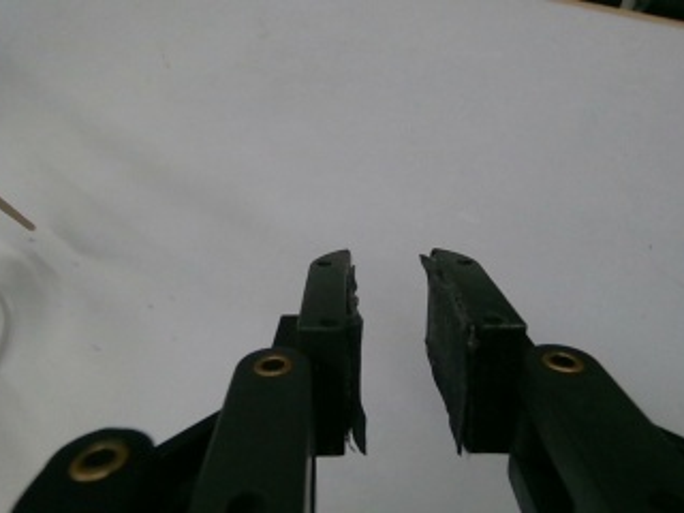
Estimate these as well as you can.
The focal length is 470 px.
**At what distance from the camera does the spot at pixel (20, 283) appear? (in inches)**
Roughly 9.0 in

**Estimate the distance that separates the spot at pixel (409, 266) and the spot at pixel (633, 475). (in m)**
Roughly 0.156 m

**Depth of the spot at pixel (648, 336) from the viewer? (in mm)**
Roughly 173 mm

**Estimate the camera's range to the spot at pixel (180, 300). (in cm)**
Roughly 21.0 cm

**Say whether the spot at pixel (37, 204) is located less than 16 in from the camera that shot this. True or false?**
True

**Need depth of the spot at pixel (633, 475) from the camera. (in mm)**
Roughly 50 mm

